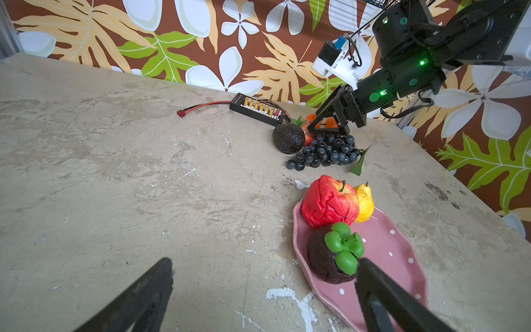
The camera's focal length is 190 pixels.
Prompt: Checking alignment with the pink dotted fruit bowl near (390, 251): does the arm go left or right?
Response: Right!

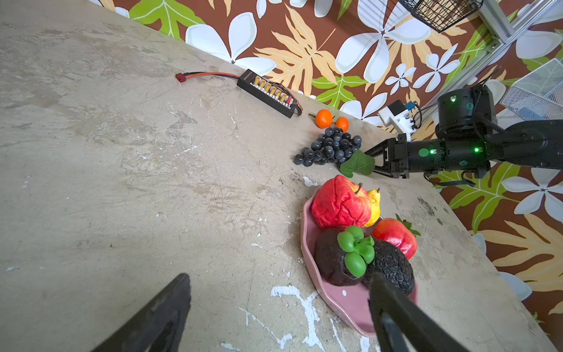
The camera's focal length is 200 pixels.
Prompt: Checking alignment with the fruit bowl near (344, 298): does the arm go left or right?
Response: Right!

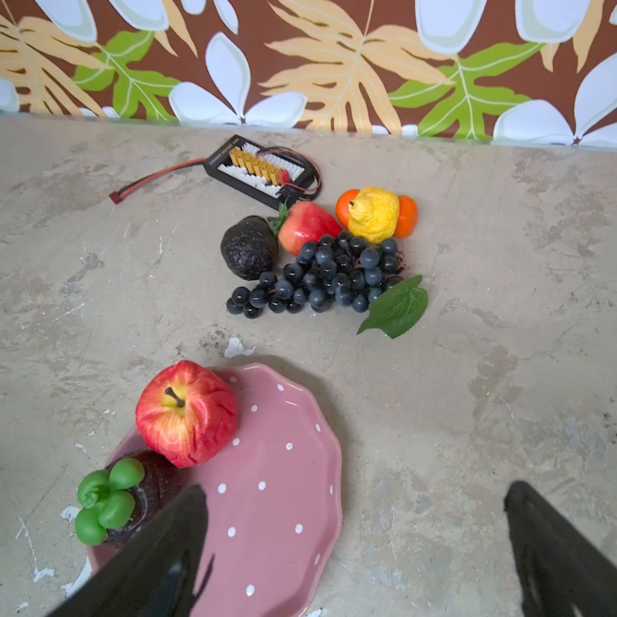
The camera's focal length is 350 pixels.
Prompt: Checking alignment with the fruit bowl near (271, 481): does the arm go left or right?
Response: Left!

